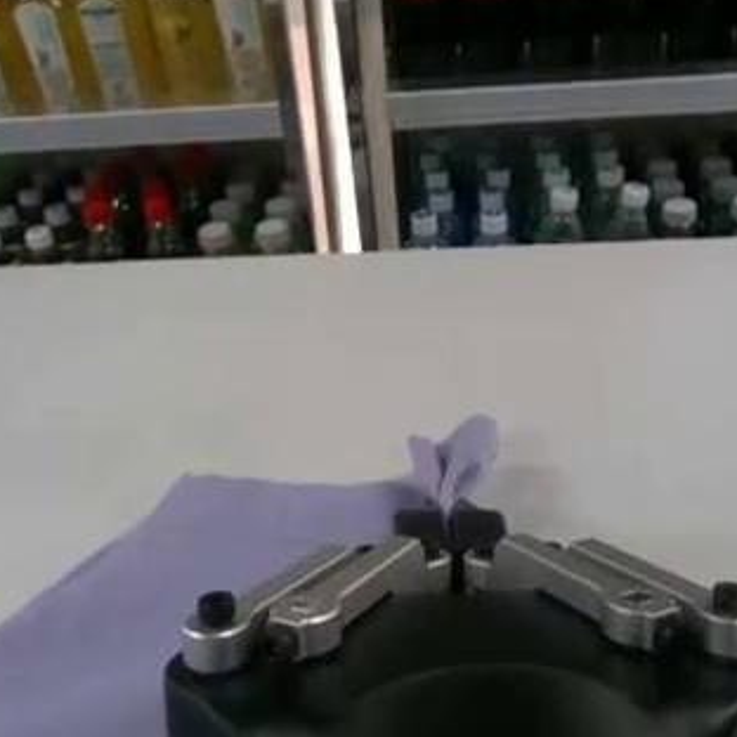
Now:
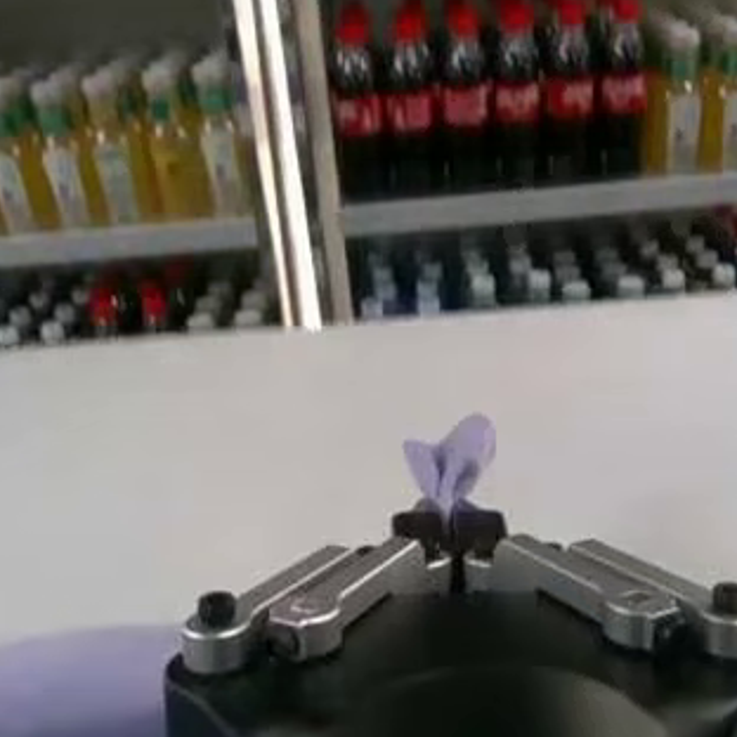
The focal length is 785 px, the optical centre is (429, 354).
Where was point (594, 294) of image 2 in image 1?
[701, 215]
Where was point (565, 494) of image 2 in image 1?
out of view
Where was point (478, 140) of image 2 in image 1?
[570, 6]
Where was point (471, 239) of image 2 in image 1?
[548, 141]
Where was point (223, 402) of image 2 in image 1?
[193, 395]
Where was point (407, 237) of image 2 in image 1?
[470, 133]
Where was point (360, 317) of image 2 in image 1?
[407, 237]
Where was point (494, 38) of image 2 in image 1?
out of view
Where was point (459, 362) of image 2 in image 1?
[593, 339]
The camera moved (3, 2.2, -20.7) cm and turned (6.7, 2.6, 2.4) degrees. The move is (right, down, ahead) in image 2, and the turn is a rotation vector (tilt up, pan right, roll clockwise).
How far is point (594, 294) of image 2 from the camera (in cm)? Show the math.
In image 1: (701, 215)
Lens distortion: small
Without the rotation = (701, 215) rotated by (-6.7, -2.6, -2.4) degrees = (654, 299)
Disparity in x = 654 − 594 = 60 px
Pixels from centre = 654 − 429 = 225 px
Depth = (focal length × move right − pixels from centre × move ahead) ÷ disparity = (785 × 3 − 225 × (-20.7)) ÷ 60 = (2355 − (-4657.5)) ÷ 60 = 7012.5 ÷ 60 = 116.9 cm
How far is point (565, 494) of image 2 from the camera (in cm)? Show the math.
In image 1: out of view, so can't triangulate
Depth by eye ≈ 38.4 cm
